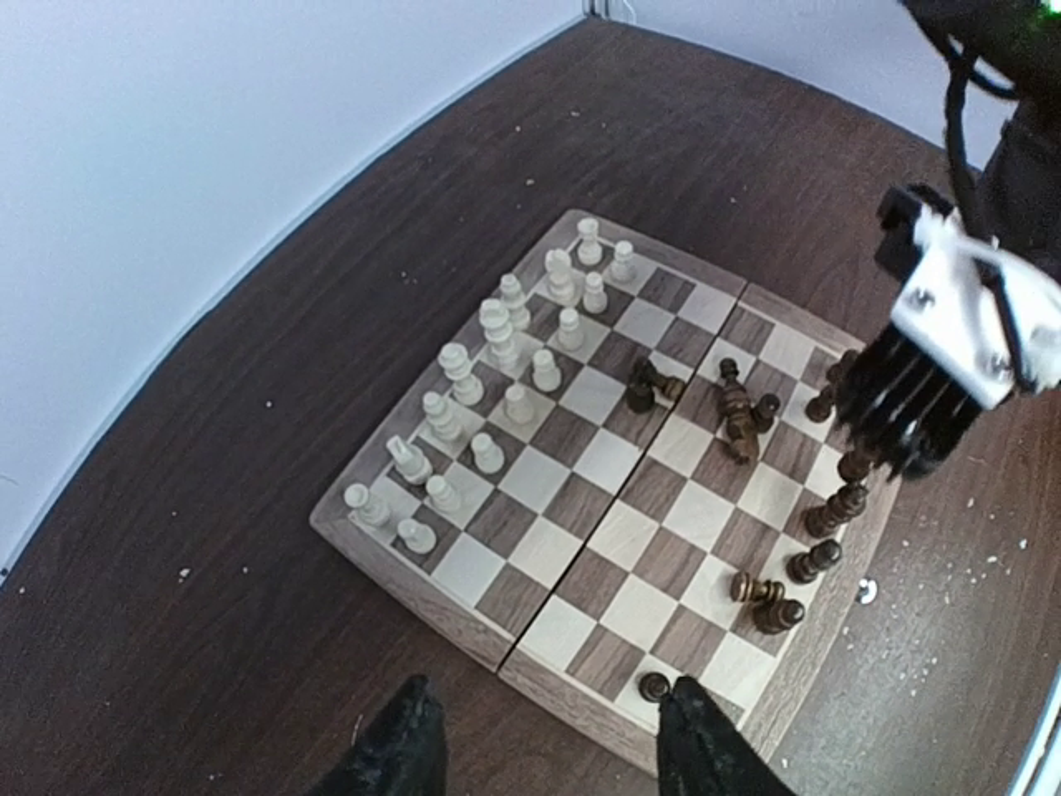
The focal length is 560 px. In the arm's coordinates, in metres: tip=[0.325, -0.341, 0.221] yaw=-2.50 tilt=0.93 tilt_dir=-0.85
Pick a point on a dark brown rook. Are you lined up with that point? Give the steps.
Dark brown rook: at (746, 589)
Going straight down, the gripper lands at: (588, 698)
Offset right in the picture ≈ 0.080 m
Offset up in the picture ≈ 0.049 m
Picture right, in the arm's axes = (cos(yaw), sin(yaw)) = (cos(-2.50), sin(-2.50)) = (-0.801, -0.598)
Picture up, in the arm's axes = (-sin(yaw), cos(yaw)) = (0.598, -0.801)
Move = offset right * picture right + offset up * picture up = 0.080 * (-0.801, -0.598) + 0.049 * (0.598, -0.801) = (-0.035, -0.087) m
New position = tip + move = (0.325, -0.341) + (-0.035, -0.087) = (0.290, -0.428) m
Length of the move = sqrt((-0.035)^2 + (-0.087)^2) = 0.094 m
Lined up (within 0.02 m)? 0.094 >= 0.02, so no
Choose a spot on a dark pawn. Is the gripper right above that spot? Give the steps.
Dark pawn: at (823, 556)
Going straight down, the gripper lands at: (588, 698)
Offset right in the picture ≈ 0.110 m
Offset up in the picture ≈ 0.056 m
Picture right, in the arm's axes = (cos(yaw), sin(yaw)) = (cos(-2.50), sin(-2.50)) = (-0.801, -0.598)
Picture up, in the arm's axes = (-sin(yaw), cos(yaw)) = (0.598, -0.801)
Move = offset right * picture right + offset up * picture up = 0.110 * (-0.801, -0.598) + 0.056 * (0.598, -0.801) = (-0.055, -0.111) m
New position = tip + move = (0.325, -0.341) + (-0.055, -0.111) = (0.270, -0.452) m
Length of the move = sqrt((-0.055)^2 + (-0.111)^2) = 0.124 m
Lined up (within 0.02 m)? 0.124 >= 0.02, so no
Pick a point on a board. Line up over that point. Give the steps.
Board: at (581, 571)
Going straight down, the gripper lands at: (588, 698)
Offset right in the picture ≈ -0.003 m
Offset up in the picture ≈ 0.066 m
Picture right, in the arm's axes = (cos(yaw), sin(yaw)) = (cos(-2.50), sin(-2.50)) = (-0.801, -0.598)
Picture up, in the arm's axes = (-sin(yaw), cos(yaw)) = (0.598, -0.801)
Move = offset right * picture right + offset up * picture up = -0.003 * (-0.801, -0.598) + 0.066 * (0.598, -0.801) = (0.042, -0.051) m
New position = tip + move = (0.325, -0.341) + (0.042, -0.051) = (0.367, -0.392) m
Length of the move = sqrt(0.042^2 + (-0.051)^2) = 0.066 m
Lined up before moving (within 0.02 m)? 0.066 >= 0.02, so no
